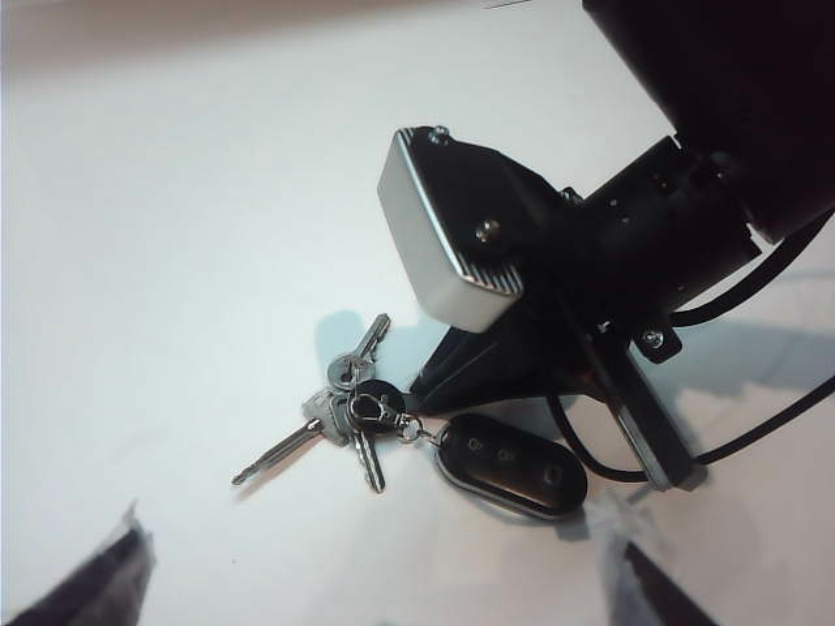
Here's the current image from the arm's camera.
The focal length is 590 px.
If this photo were printed on clear film and viewed from the back, would the fob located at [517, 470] be on the left or right of the thin key located at [352, 368]?
Answer: Left.
Answer false or true: the thin key located at [352, 368] is to the left of the fob.
Answer: True.
Zoomed in at the top of this image and scrolling down, which of the thin key located at [352, 368] or the fob comes into view first?
Answer: The thin key.
